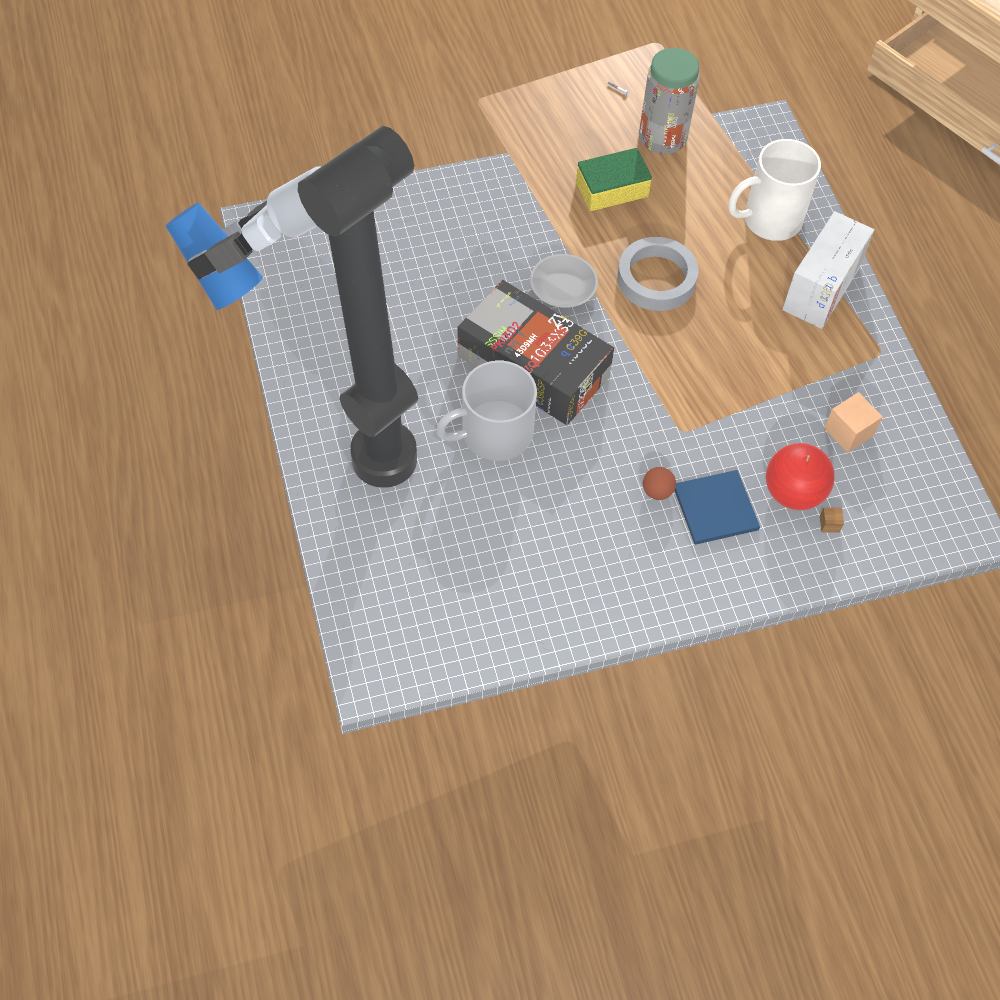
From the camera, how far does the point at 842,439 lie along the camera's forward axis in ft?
5.665

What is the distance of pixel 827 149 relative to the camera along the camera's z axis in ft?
9.658

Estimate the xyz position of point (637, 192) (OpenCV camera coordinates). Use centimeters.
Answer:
(18.7, -41.7, 190.9)

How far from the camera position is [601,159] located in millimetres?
1904

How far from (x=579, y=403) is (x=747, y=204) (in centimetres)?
40.0

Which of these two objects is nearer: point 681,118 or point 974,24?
point 681,118

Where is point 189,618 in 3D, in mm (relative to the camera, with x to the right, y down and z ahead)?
(-526, 201, 2383)

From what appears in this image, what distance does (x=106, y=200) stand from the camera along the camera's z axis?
9.278 feet

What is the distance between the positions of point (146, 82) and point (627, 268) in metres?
1.587

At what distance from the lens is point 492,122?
1.988 meters

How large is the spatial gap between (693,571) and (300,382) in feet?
1.780

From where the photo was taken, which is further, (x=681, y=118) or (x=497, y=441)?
(x=681, y=118)

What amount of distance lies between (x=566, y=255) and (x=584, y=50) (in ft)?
4.549

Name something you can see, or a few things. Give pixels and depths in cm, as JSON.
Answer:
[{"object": "block", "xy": [831, 520], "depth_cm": 166.0}, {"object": "jar", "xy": [669, 100], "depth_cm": 187.2}]

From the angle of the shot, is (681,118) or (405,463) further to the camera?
(681,118)

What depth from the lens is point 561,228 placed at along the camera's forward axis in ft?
6.221

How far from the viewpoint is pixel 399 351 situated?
70.50 inches

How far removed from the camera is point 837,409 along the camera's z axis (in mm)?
1711
